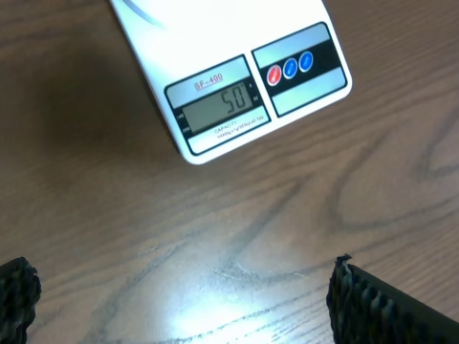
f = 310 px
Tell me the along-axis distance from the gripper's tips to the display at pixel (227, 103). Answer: ~16.0 cm
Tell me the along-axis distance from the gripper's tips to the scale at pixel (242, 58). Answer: ~17.5 cm
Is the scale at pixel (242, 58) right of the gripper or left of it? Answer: right
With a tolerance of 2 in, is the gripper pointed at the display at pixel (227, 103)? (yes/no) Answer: yes
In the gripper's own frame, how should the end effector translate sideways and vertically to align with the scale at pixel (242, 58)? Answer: 4.2 cm right, 4.6 cm up
